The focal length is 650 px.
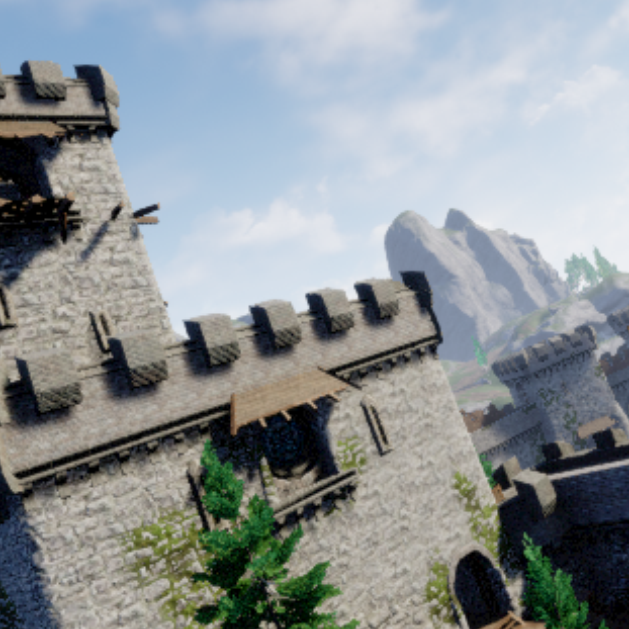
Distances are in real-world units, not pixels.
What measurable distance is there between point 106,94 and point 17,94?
3856mm

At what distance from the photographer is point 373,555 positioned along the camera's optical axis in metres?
28.1

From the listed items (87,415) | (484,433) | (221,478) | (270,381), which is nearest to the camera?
(221,478)

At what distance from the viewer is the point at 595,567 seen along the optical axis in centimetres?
3268

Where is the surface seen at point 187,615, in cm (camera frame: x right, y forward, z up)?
(-406, 2395, -1025)

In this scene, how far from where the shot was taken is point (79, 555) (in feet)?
75.6

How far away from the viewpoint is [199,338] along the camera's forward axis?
26.9 m

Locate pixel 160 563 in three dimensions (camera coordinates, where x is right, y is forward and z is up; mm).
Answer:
(-4976, 24092, -8478)

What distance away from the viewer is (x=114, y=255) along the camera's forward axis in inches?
1290

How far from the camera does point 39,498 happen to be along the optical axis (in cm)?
2303

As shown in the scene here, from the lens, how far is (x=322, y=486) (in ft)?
89.8

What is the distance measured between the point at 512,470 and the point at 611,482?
8.63 meters

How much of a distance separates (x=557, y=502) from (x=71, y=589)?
2213 centimetres

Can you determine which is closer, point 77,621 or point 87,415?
point 77,621

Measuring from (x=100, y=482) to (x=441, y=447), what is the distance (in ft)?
51.2

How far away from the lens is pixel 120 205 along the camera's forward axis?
105 ft

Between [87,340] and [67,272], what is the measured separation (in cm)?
330

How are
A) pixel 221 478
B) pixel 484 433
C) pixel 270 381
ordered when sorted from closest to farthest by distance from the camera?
pixel 221 478 < pixel 270 381 < pixel 484 433

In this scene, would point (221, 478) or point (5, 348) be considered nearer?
point (221, 478)

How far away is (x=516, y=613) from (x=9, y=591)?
69.5 ft

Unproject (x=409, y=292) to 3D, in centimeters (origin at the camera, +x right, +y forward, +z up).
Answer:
(515, 3355, 118)

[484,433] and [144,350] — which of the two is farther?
[484,433]

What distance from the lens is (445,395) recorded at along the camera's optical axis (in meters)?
33.1
